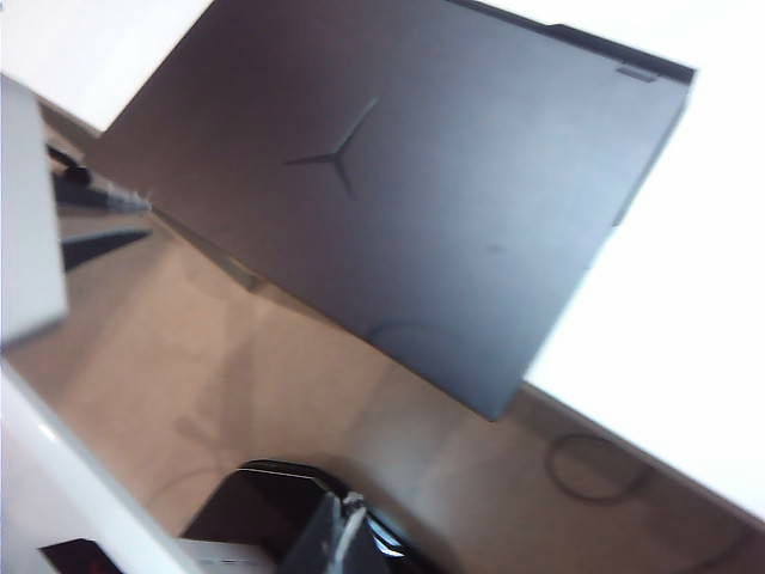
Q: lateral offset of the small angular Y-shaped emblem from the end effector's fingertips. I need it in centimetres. 3.6 cm left
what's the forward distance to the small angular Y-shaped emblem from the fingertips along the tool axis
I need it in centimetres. 29.7 cm
